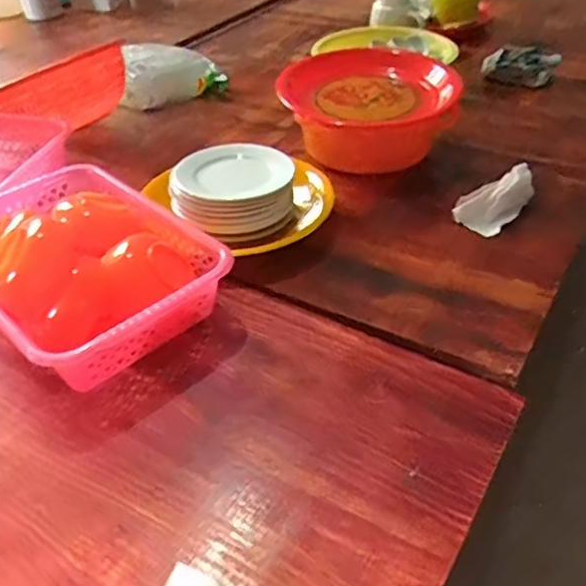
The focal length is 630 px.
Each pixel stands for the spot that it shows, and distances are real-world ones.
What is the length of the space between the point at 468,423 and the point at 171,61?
2.827 ft

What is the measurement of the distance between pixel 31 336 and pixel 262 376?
0.723 feet

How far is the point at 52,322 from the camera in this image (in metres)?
0.596

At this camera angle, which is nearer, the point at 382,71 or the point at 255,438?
the point at 255,438

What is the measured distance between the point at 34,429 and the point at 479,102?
0.917 m

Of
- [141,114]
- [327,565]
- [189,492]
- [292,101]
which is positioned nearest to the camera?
[327,565]

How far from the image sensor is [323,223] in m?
0.774

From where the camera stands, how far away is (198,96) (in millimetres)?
1160

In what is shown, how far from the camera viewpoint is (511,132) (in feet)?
3.344

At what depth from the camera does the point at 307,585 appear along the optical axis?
455mm

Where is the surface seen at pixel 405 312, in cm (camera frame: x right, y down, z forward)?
(11.7, 2.0, 66.0)

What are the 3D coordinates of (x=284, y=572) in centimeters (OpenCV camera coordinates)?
(-0.6, 20.5, 46.4)

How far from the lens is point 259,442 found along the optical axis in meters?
0.547

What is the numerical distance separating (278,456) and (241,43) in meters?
1.050

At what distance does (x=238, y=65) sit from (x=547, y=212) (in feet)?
2.626

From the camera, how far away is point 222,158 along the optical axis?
781 millimetres

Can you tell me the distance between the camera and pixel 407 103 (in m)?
0.875

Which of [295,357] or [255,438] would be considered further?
[295,357]

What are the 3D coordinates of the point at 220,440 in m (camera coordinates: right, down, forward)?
(-0.063, 0.129, 0.553)

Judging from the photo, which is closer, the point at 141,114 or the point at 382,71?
the point at 382,71

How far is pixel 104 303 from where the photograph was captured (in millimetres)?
602

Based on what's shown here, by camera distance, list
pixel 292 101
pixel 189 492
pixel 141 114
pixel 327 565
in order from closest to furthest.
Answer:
pixel 327 565 → pixel 189 492 → pixel 292 101 → pixel 141 114

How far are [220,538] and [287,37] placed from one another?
1196 mm
